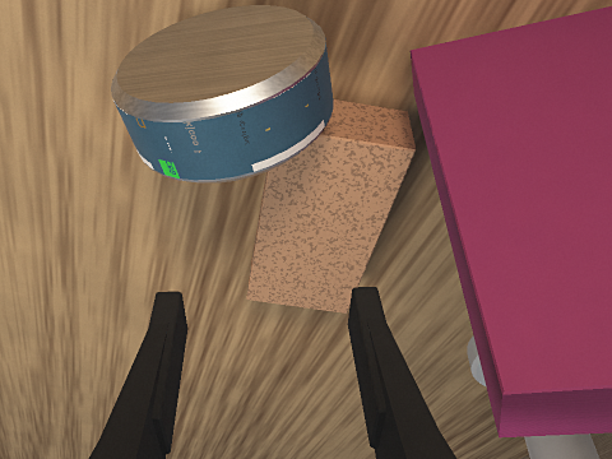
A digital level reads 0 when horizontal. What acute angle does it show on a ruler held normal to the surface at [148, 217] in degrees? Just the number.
90
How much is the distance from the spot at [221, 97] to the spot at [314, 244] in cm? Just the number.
13.1
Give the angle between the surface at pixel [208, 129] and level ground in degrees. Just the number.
2
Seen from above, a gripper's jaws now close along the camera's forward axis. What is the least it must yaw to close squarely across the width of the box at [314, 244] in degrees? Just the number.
79
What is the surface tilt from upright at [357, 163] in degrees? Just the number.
90
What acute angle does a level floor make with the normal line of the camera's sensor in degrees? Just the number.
45
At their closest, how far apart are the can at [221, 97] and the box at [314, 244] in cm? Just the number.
1.0
